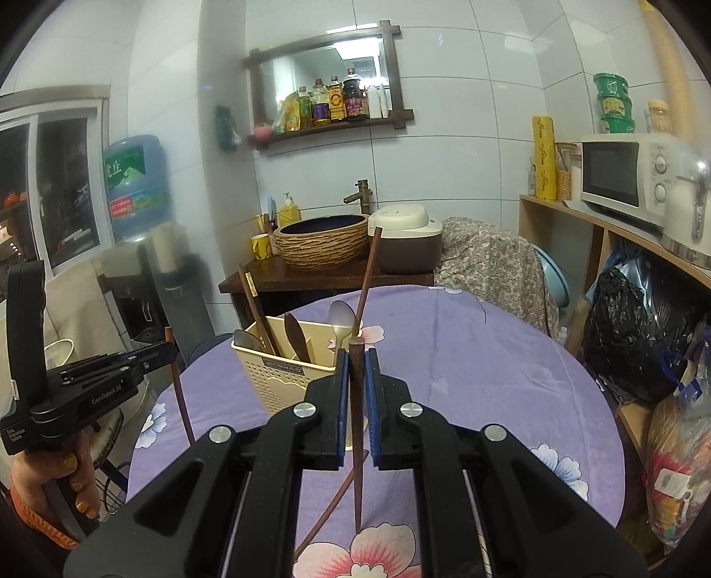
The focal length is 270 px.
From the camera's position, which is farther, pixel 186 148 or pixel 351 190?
pixel 351 190

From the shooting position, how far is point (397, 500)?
234 mm

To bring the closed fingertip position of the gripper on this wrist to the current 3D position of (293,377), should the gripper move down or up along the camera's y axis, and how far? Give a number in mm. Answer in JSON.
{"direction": "down", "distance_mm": 57}

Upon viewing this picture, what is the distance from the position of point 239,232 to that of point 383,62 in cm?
103.7

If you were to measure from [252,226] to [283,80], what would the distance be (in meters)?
0.77

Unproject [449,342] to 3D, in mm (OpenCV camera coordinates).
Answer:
(178, 103, 487)

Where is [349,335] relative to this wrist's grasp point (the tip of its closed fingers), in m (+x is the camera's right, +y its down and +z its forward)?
(-0.008, 0.017, 0.168)

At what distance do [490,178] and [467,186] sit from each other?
0.12 metres

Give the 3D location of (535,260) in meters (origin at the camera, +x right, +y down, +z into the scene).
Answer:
(0.596, -0.089, 0.761)

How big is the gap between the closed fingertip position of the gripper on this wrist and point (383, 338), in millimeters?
409

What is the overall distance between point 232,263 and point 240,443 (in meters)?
1.13

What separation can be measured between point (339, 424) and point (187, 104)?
1.21 metres

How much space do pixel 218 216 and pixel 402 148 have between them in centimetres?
84.0

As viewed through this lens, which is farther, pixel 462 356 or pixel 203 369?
pixel 203 369

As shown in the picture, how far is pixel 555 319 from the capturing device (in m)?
0.83

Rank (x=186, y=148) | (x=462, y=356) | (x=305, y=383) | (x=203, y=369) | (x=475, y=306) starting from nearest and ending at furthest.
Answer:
(x=305, y=383) → (x=462, y=356) → (x=203, y=369) → (x=475, y=306) → (x=186, y=148)

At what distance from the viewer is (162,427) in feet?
1.09

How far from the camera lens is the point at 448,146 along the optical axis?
3.474 feet

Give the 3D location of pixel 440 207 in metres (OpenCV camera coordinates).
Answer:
(0.392, -0.370, 1.183)

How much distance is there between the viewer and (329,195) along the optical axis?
48.65 inches

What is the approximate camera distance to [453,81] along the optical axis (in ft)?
3.01

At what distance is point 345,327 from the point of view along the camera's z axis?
298 mm

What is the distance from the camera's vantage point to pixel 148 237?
756mm

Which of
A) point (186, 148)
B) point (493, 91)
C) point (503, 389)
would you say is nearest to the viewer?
point (503, 389)

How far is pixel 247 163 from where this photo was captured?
114.8 cm

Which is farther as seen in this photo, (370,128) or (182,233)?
(370,128)

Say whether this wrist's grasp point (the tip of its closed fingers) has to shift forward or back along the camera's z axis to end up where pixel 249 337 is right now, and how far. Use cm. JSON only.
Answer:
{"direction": "forward", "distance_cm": 18.6}
